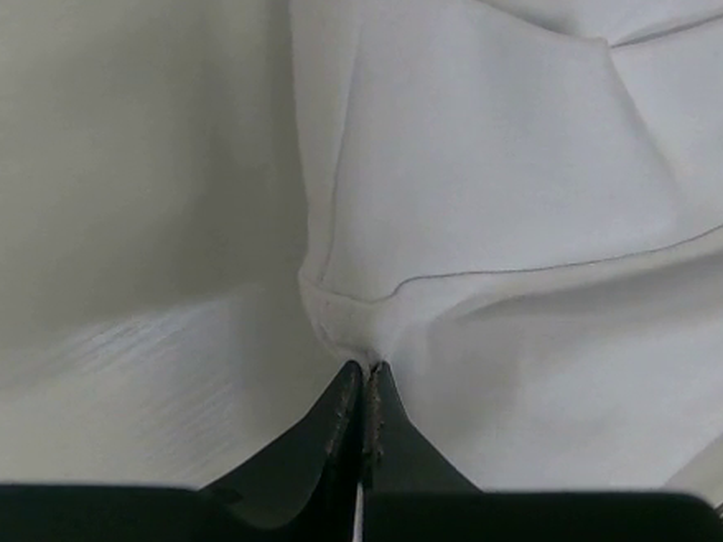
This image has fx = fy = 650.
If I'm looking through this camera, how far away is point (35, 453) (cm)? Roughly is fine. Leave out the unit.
16
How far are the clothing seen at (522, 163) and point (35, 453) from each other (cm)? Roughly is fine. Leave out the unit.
15
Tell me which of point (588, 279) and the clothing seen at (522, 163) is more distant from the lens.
point (588, 279)
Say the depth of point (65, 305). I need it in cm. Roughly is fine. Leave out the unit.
14
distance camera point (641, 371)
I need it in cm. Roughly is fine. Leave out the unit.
26
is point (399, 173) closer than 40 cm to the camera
yes
